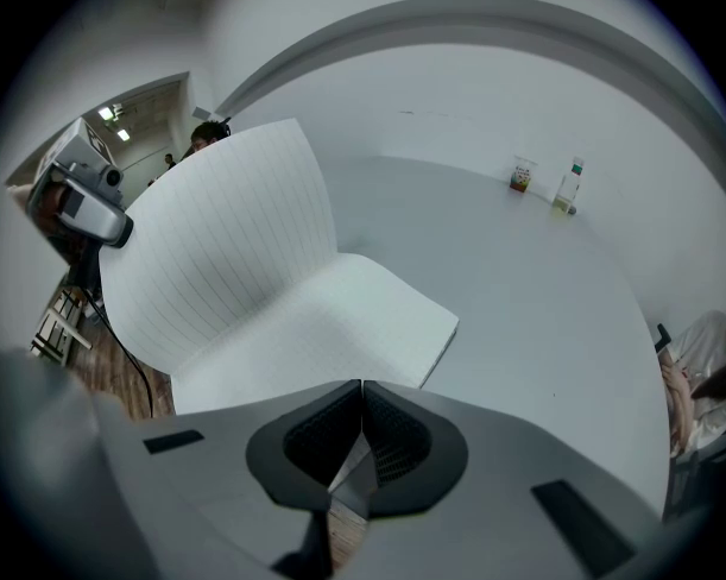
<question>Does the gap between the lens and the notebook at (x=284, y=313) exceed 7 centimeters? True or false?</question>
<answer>true</answer>
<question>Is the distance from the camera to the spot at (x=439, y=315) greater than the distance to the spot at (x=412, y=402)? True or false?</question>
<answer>true</answer>
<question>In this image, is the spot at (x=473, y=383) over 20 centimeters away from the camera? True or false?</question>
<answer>false</answer>
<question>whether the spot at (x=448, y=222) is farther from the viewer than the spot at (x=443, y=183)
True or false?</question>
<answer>false</answer>
